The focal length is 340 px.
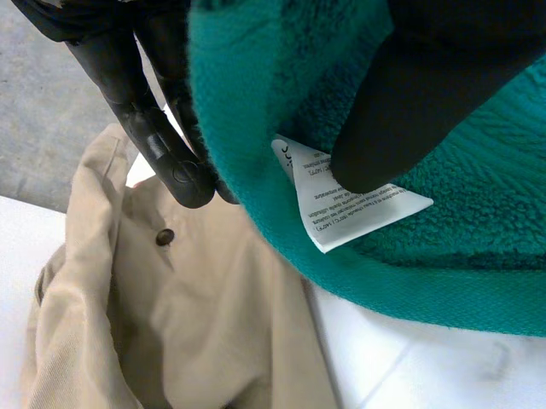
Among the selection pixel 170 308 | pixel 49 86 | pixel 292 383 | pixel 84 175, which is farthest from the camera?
pixel 49 86

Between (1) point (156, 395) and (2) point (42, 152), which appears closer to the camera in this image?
(1) point (156, 395)

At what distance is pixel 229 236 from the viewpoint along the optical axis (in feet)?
0.714

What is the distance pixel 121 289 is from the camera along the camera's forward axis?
0.201 meters

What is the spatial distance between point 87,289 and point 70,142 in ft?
1.512

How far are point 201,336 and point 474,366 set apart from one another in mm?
130

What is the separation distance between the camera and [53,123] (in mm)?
513

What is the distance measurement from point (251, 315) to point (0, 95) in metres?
0.518

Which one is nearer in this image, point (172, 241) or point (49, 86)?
point (172, 241)

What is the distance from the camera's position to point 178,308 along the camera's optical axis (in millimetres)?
198

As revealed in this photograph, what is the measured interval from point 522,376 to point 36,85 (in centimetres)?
61.5

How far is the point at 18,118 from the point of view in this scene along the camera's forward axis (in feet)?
1.606

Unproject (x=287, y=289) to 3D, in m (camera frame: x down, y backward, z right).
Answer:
(0.045, -0.183, 0.007)

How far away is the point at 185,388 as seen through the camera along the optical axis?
0.166 m

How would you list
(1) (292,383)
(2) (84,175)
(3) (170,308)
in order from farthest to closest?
1. (2) (84,175)
2. (3) (170,308)
3. (1) (292,383)

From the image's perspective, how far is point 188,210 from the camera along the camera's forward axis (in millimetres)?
278

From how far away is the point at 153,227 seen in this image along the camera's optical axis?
0.285 m

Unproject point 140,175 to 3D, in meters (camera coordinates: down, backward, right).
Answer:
(-0.052, -0.542, -0.217)

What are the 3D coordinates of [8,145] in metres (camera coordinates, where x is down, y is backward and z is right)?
(-0.094, -0.499, -0.398)

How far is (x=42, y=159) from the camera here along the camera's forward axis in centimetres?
52.9

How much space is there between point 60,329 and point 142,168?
41.3 centimetres

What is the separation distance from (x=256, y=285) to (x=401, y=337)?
79mm
